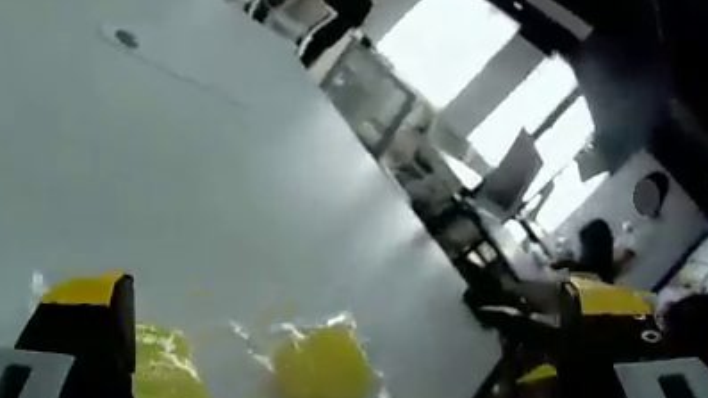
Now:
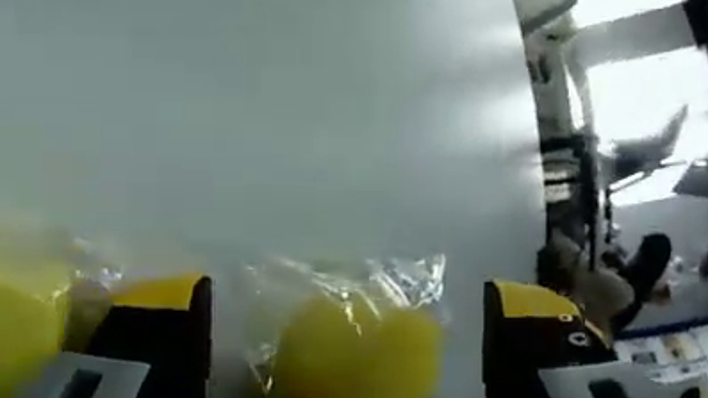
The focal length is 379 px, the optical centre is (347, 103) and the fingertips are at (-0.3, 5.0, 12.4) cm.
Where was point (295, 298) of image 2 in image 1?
[273, 339]
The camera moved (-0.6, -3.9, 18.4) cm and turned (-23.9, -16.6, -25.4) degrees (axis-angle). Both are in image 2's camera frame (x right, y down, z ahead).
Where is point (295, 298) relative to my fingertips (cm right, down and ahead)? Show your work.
In image 1: (273, 339)
Lens distortion: too large to triangulate
Estimated depth ≈ 14.9 cm
Right of the camera ≈ -2.3 cm
Down from the camera ≈ 8.5 cm
From the fingertips = (right, down, depth) - fingertips = (-2.3, 8.5, 14.9) - (-0.3, 5.0, 12.4) = (-2.0, 3.5, 2.5) cm
Between the fingers? no
